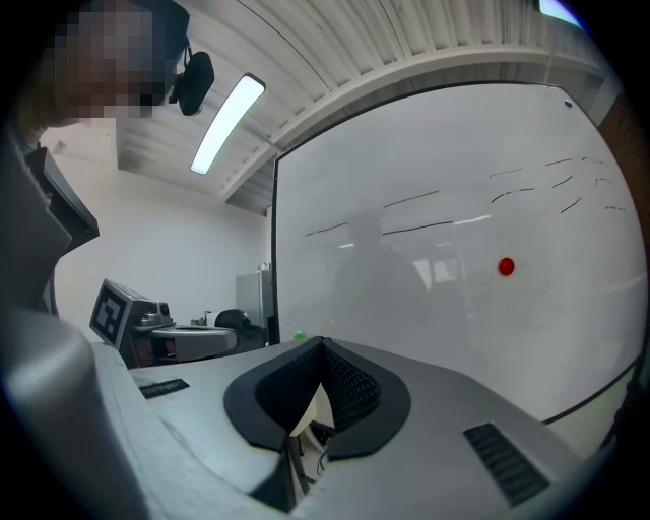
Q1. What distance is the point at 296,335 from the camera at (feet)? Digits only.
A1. 1.4

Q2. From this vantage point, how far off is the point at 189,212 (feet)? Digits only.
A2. 6.6

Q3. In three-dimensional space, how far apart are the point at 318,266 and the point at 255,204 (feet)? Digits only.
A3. 11.2

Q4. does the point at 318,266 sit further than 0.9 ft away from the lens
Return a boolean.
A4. true

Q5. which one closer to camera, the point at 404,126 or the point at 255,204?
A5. point at 404,126

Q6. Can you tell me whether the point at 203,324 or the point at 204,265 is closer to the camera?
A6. point at 203,324

